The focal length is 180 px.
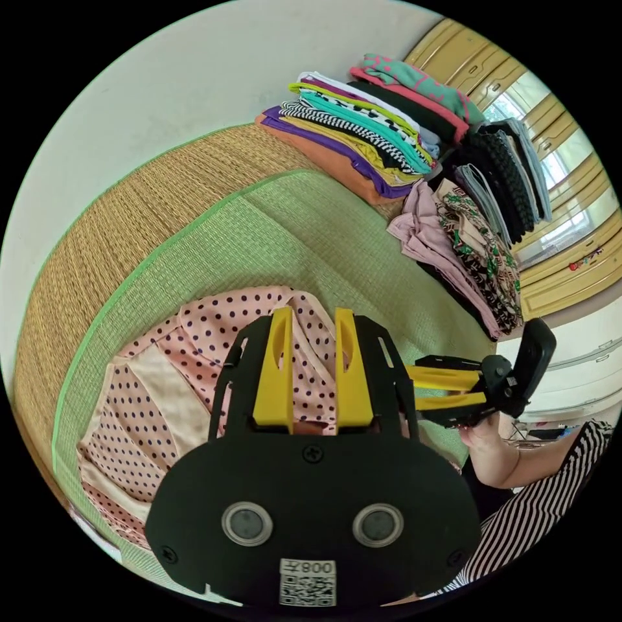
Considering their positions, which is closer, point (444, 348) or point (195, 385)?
point (195, 385)

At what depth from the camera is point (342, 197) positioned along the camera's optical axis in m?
0.37

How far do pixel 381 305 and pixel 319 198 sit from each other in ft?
0.86

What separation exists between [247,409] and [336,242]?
0.32m

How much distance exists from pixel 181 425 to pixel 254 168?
1.643 ft

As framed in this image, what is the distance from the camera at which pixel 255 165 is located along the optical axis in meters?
0.32

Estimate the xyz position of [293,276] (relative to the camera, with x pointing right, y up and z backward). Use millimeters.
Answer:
(-34, 62, -280)

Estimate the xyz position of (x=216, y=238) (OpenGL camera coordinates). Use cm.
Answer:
(-16.1, 12.7, -25.5)

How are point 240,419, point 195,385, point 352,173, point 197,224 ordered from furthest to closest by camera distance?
point 352,173 → point 197,224 → point 195,385 → point 240,419

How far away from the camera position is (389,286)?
340 mm

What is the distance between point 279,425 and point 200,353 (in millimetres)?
188

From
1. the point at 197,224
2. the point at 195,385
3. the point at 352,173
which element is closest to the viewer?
the point at 195,385

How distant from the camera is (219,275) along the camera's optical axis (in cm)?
24.4

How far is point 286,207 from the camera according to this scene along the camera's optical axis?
0.31m

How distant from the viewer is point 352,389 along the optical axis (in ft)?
0.24

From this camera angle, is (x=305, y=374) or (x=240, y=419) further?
(x=305, y=374)

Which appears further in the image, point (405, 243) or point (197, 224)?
point (405, 243)

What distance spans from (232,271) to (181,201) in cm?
20.0

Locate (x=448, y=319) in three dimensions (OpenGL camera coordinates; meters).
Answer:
(0.329, -0.008, -0.379)

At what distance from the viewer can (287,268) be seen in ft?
0.92

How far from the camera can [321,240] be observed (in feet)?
1.04

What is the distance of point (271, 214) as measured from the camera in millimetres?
298

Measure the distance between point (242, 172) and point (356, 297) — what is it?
1.208 feet
